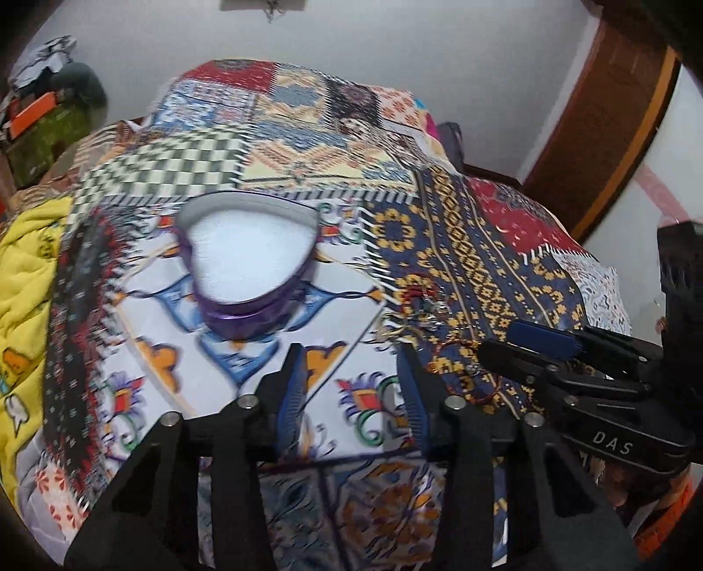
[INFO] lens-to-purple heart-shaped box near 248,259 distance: 15.2 centimeters
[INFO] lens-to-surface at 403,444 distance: 12.4 centimeters
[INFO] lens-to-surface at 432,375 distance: 9.2 centimeters
